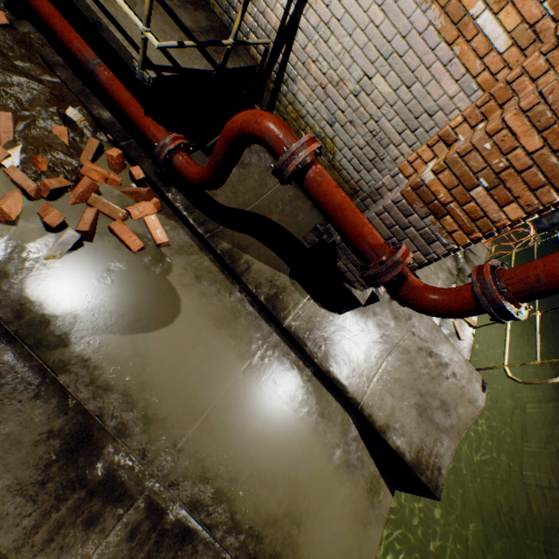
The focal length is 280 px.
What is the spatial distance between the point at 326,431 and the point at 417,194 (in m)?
2.46

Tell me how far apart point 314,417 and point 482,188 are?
254cm

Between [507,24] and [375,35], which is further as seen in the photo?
[375,35]

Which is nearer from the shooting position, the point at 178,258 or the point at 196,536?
the point at 196,536

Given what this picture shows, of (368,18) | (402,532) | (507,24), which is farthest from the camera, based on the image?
(402,532)

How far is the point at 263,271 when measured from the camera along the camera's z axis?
313cm

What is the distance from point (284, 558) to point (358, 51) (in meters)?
4.42

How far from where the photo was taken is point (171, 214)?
297 cm

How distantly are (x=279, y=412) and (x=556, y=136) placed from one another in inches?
115

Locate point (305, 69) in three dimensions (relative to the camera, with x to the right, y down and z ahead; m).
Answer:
(0.26, -2.14, 2.85)

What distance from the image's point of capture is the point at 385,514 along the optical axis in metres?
3.24

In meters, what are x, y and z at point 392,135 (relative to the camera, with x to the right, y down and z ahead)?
(1.11, -1.41, 2.73)

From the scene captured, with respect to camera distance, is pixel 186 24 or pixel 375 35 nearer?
pixel 375 35

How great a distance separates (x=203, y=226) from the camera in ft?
9.71

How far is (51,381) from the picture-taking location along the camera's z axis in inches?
74.2

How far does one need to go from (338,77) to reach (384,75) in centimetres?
45

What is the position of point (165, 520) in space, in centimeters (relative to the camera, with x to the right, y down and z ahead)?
(-78, 165, 191)

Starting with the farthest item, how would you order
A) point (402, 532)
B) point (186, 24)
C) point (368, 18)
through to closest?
point (402, 532) > point (186, 24) > point (368, 18)

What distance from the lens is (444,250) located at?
2381 millimetres

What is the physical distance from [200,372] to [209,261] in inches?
44.5

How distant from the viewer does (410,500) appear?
9258mm

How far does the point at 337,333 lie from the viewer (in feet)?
10.9

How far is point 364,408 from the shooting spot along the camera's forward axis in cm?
314
